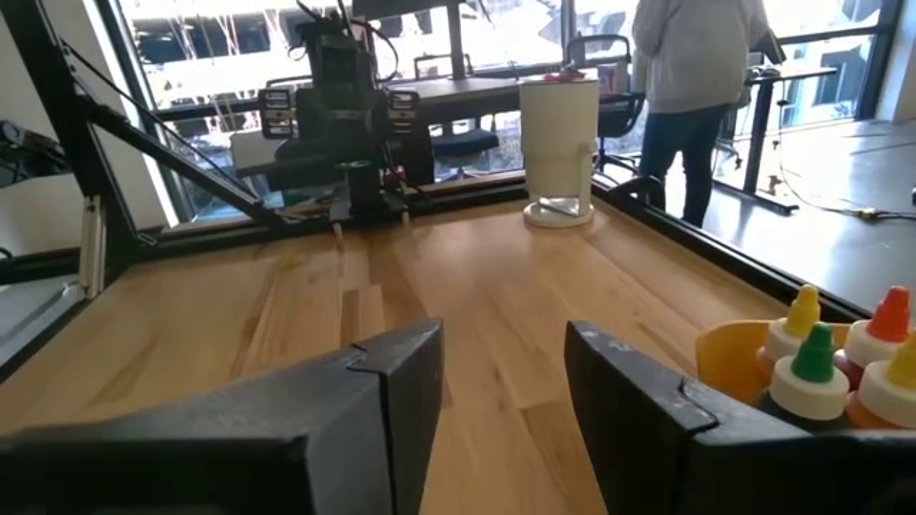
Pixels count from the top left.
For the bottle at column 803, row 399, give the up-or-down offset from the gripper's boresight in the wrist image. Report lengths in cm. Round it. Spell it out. down by seven centimetres
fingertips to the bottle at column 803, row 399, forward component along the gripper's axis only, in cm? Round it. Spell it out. six centimetres
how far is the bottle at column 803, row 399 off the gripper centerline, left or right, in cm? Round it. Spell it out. right by thirteen centimetres
